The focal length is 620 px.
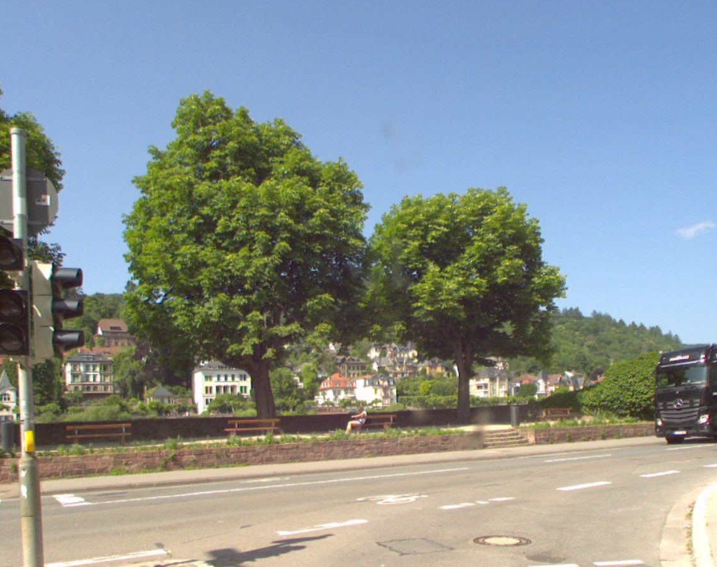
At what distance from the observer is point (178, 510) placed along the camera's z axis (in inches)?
389

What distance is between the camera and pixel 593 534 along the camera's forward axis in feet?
23.7

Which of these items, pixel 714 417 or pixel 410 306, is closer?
pixel 714 417

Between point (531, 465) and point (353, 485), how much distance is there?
5.97m

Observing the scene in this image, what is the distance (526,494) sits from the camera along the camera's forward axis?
10790 mm

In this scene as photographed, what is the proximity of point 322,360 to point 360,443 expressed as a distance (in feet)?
16.0

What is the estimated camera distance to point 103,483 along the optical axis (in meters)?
15.5

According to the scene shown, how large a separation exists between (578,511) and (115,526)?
688cm

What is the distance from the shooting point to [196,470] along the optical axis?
1854cm

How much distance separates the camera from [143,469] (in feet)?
58.7

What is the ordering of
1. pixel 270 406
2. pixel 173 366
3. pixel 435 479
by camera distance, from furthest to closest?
1. pixel 173 366
2. pixel 270 406
3. pixel 435 479

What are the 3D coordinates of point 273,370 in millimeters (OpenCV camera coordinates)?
(-4512, 4534, 32518)

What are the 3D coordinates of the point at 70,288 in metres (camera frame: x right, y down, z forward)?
(-2.65, 0.06, 5.78)

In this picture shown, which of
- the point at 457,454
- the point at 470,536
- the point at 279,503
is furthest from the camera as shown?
the point at 457,454

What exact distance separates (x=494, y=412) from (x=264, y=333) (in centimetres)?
1733

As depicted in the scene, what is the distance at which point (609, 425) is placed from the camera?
94.7ft

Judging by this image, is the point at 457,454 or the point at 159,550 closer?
the point at 159,550

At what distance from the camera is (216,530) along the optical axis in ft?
26.9

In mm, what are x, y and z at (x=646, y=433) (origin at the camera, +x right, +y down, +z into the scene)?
(14436, 7322, 30163)

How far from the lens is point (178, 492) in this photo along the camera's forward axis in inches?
515

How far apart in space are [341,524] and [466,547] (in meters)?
2.26

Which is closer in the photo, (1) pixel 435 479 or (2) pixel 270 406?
(1) pixel 435 479

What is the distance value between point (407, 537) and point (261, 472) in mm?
10855
